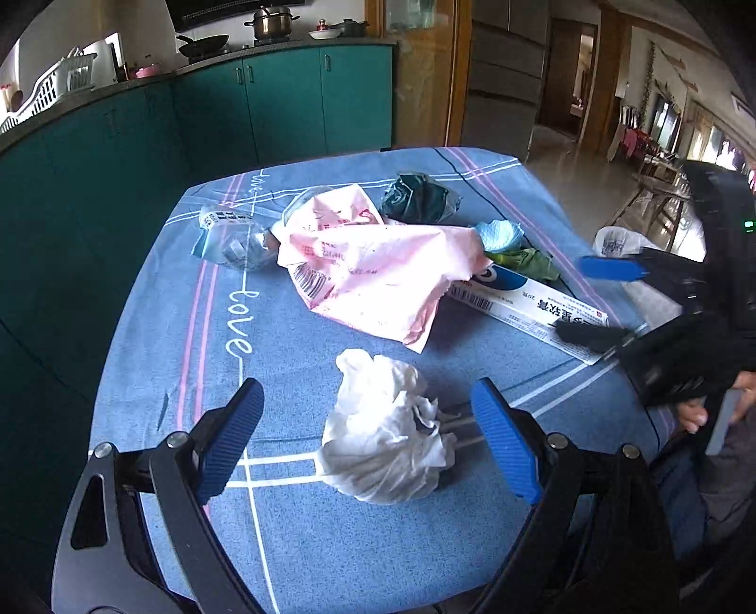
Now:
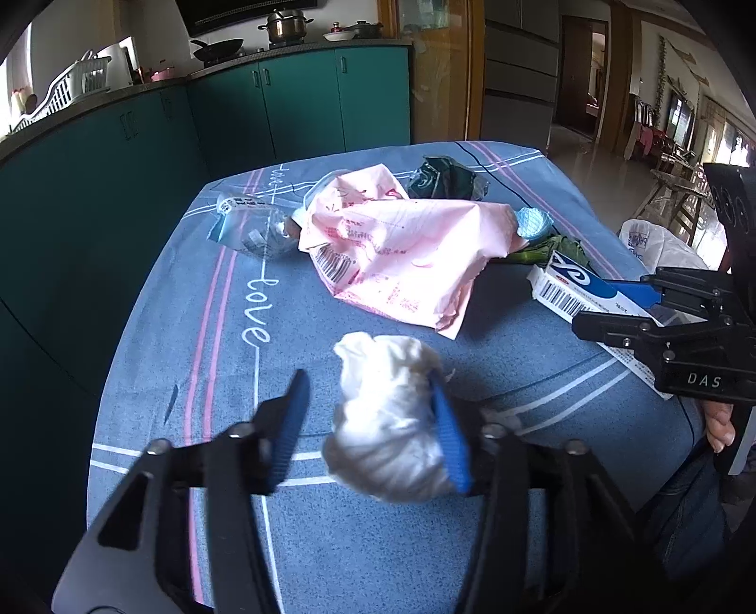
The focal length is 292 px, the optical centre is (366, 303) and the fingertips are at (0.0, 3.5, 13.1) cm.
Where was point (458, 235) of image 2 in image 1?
[424, 258]
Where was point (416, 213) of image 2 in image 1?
[386, 239]
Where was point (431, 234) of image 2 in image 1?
[400, 257]
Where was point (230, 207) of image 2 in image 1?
[212, 222]
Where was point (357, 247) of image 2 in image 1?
[332, 265]
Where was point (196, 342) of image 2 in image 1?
[183, 352]
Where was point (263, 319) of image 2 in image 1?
[245, 330]
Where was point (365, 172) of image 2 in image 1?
[341, 192]
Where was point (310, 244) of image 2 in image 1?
[288, 261]
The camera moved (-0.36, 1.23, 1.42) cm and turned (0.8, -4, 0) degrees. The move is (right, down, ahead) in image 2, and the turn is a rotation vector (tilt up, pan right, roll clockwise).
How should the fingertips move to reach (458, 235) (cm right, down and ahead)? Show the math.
Match in image 1: (424, 258)
Lens distortion: too large to triangulate
Depth ≈ 13.6 cm
Right of the camera ≈ 4.5 cm
Down from the camera ≈ -3.4 cm
From the fingertips = (right, down, depth) − fingertips = (4.5, -3.4, 13.6) − (0.0, 3.5, 13.1) = (4.5, -6.9, 0.5) cm
Would closing now pinch that exact spot? no
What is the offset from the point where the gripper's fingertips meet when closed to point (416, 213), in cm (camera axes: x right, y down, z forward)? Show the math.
Match in image 1: (386, 239)
Lens distortion: too large to triangulate
Depth ≈ 14.0 cm
Right of the camera ≈ 2.5 cm
Down from the camera ≈ -4.5 cm
From the fingertips = (right, down, depth) − fingertips = (2.5, -4.5, 14.0) − (0.0, 3.5, 13.1) = (2.5, -8.0, 0.9) cm
Would closing now pinch that exact spot? no
